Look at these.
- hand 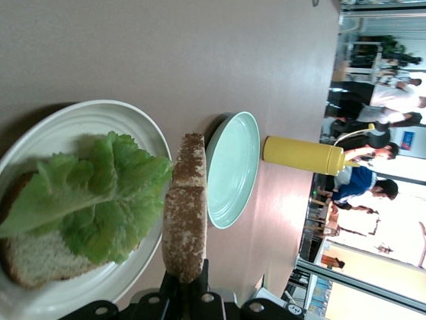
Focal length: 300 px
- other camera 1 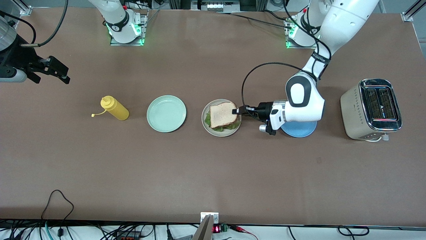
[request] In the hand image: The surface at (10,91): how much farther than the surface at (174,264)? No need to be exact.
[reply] Just about 0.07 m.
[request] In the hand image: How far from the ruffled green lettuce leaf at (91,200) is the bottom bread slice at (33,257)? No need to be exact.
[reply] 0.06 m
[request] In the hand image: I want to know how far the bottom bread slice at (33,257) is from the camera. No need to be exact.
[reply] About 0.23 m.
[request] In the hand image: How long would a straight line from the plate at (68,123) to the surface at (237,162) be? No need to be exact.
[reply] Roughly 0.37 m in a straight line.
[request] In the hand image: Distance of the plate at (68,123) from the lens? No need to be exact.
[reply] 0.24 m from the camera.
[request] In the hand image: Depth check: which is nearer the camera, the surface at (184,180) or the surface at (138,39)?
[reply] The closer one is the surface at (184,180).
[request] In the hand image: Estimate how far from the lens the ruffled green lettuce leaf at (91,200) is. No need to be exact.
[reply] Estimated at 0.23 m.
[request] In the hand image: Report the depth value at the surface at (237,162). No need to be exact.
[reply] It's about 0.57 m away.
